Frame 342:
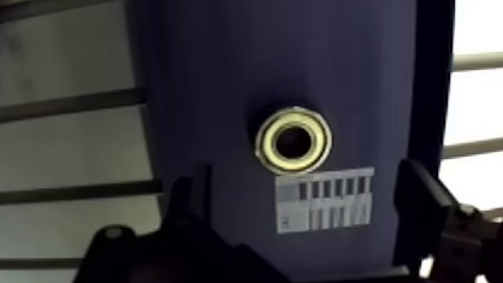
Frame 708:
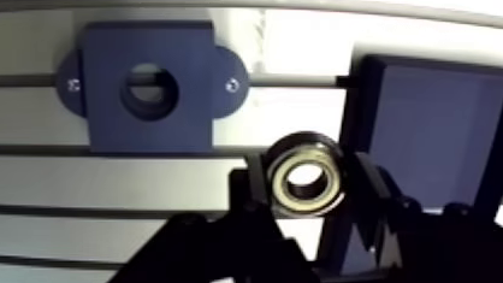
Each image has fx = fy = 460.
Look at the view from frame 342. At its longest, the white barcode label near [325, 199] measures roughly 5.0 centimetres.
